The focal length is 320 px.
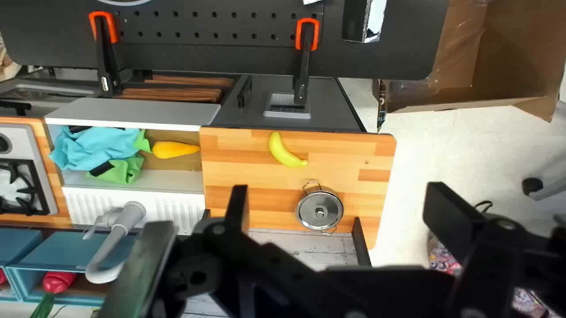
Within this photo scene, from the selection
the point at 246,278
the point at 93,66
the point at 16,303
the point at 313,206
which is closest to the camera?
the point at 246,278

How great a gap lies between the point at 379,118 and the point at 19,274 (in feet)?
3.046

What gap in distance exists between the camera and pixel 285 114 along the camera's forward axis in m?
0.748

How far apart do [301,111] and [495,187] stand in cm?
104.7

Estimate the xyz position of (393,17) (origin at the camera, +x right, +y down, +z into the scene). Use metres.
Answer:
(0.140, -0.182, 0.414)

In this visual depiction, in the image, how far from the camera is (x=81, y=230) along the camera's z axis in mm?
801

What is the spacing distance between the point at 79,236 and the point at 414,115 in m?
1.156

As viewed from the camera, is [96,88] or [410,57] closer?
[410,57]

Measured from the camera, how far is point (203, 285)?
115mm

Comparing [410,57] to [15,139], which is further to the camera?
[15,139]

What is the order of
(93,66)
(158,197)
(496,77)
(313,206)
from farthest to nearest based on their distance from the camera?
(496,77)
(158,197)
(313,206)
(93,66)

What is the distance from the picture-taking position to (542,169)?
4.295 feet

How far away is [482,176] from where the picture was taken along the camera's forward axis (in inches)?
52.67

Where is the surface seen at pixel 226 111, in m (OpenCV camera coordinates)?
(-0.133, -0.112, 0.753)

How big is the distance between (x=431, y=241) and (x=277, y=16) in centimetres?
133.5

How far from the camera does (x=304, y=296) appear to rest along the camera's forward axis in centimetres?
7.6

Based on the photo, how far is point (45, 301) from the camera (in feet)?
2.451

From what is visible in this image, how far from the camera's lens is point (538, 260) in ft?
0.367

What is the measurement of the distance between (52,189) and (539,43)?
4.080ft

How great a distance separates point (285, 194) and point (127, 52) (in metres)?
0.405

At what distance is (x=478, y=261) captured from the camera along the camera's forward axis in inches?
3.59

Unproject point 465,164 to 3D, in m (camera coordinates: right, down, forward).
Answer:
(0.741, 0.017, 1.322)

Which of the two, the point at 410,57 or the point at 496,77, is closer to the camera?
the point at 410,57
